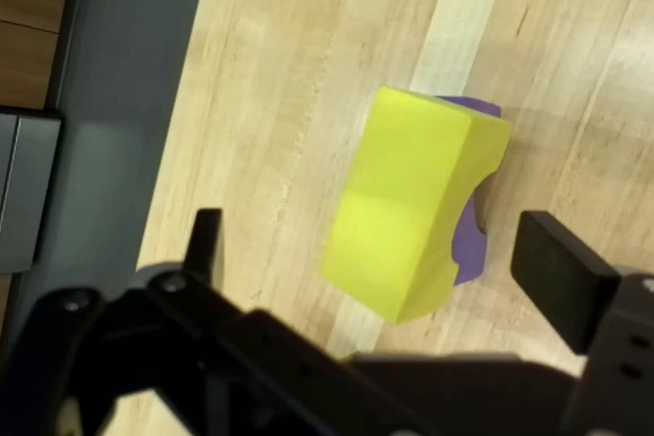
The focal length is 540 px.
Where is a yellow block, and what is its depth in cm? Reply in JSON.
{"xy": [432, 144], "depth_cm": 18.0}
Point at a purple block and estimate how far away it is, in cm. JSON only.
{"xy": [467, 253], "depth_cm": 21.9}
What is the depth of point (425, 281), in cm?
19.3
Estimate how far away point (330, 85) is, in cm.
30.3
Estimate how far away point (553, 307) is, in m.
0.138
